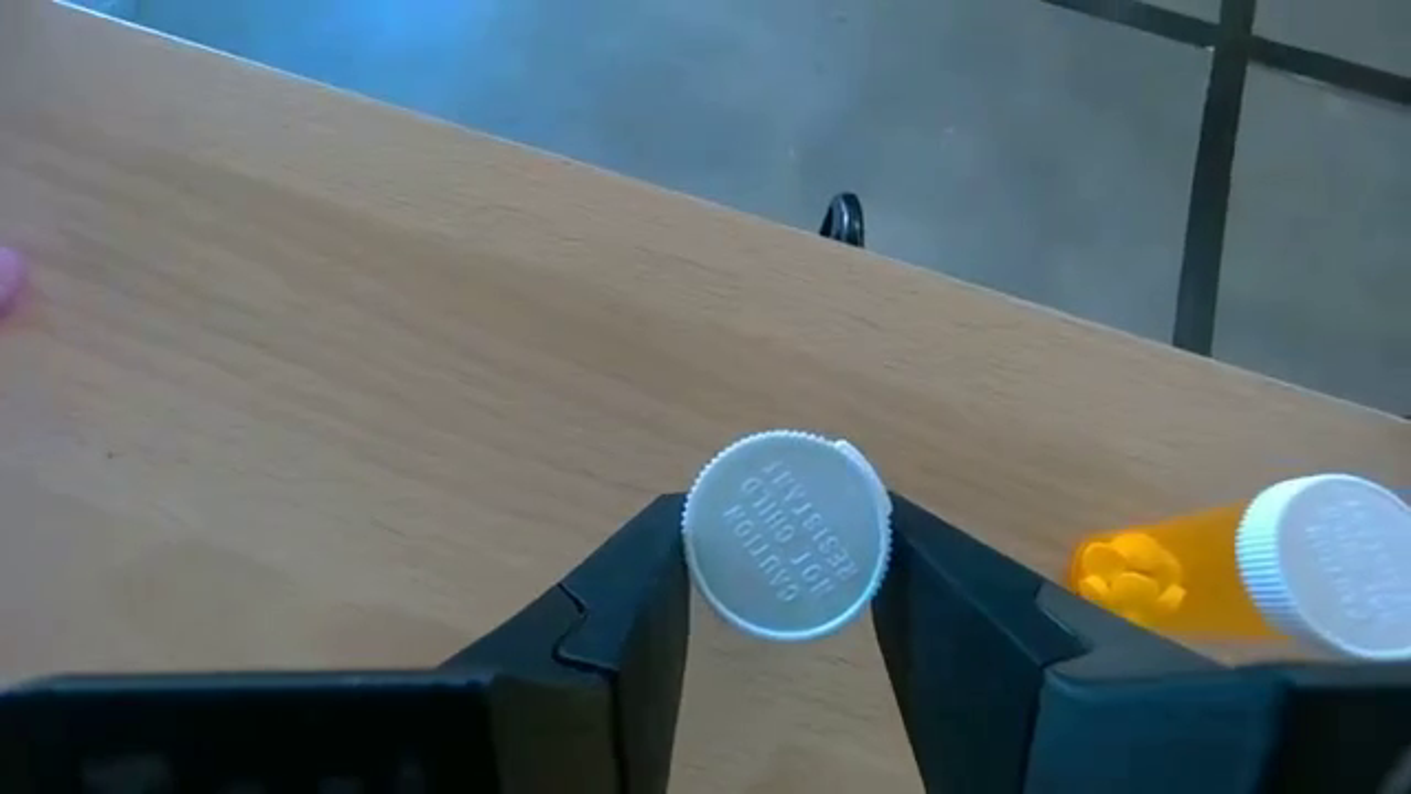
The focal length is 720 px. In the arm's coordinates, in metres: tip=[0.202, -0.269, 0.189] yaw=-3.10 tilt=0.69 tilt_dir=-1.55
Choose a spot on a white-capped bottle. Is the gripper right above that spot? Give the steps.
White-capped bottle: pixel (790, 537)
Where the gripper would land: (790, 520)
Gap right in the image ~ -0.001 m
Gap up in the image ~ -0.005 m
Image right, in the arm's axes = (cos(yaw), sin(yaw)) = (cos(-3.10), sin(-3.10)) = (-0.999, -0.042)
Image up, in the arm's axes = (-sin(yaw), cos(yaw)) = (0.042, -0.999)
Move = gap right * image right + gap up * image up = -0.001 * (-0.999, -0.042) + (-0.005) * (0.042, -0.999) = (0.001, 0.005) m
Target = tip + move = (0.202, -0.269) + (0.001, 0.005) = (0.203, -0.264) m
Distance to move = sqrt(0.001**2 + 0.005**2) = 0.005 m
Lined up (within 0.02 m)? 0.005 < 0.02, so yes
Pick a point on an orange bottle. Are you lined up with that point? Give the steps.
Orange bottle: pixel (1235, 567)
Where the gripper would land: (790, 520)
Gap right in the image ~ 0.071 m
Gap up in the image ~ -0.007 m
Image right, in the arm's axes = (cos(yaw), sin(yaw)) = (cos(-3.10), sin(-3.10)) = (-0.999, -0.042)
Image up, in the arm's axes = (-sin(yaw), cos(yaw)) = (0.042, -0.999)
Move = gap right * image right + gap up * image up = 0.071 * (-0.999, -0.042) + (-0.007) * (0.042, -0.999) = (-0.071, 0.004) m
Target = tip + move = (0.202, -0.269) + (-0.071, 0.004) = (0.131, -0.265) m
Distance to move = sqrt((-0.071)**2 + 0.004**2) = 0.071 m
Lined up (within 0.02 m)? 0.071 >= 0.02, so no
